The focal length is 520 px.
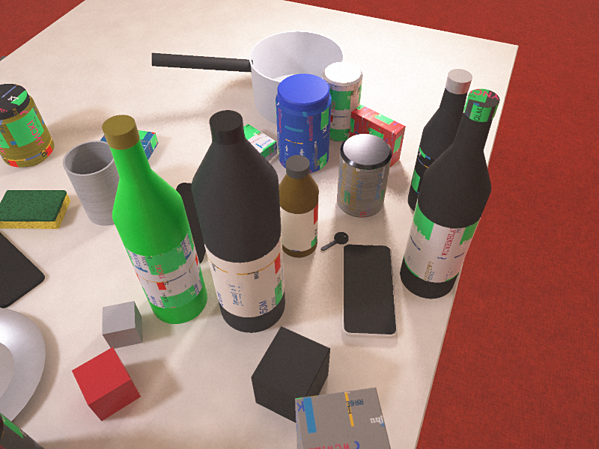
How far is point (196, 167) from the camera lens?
872 mm

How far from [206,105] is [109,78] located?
22.5cm

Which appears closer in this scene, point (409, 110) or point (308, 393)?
point (308, 393)

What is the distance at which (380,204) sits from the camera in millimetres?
789

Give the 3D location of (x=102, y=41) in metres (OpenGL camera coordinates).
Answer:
(-0.431, 0.402, -1.132)

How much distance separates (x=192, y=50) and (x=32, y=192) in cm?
48.1

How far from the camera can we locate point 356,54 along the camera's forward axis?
1091mm

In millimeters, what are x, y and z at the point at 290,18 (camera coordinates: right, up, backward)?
(-20, 476, -1190)

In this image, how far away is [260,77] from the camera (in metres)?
0.887

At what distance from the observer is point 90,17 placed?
1199mm

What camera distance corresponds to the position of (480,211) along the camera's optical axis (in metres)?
0.578

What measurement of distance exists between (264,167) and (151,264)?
7.16 inches

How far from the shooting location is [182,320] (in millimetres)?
675

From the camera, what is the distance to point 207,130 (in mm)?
934

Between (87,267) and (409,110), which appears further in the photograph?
(409,110)

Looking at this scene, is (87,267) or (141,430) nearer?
(141,430)

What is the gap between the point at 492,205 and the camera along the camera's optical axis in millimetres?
1779

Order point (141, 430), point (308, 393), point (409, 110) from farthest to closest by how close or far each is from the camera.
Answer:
1. point (409, 110)
2. point (141, 430)
3. point (308, 393)

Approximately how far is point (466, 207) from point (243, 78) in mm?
623

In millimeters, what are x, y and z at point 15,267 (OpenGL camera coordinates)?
(-403, -61, -731)

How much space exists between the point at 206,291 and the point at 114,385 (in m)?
0.172

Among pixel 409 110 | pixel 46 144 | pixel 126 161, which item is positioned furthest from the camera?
pixel 409 110

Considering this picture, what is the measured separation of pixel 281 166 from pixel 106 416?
0.464 m
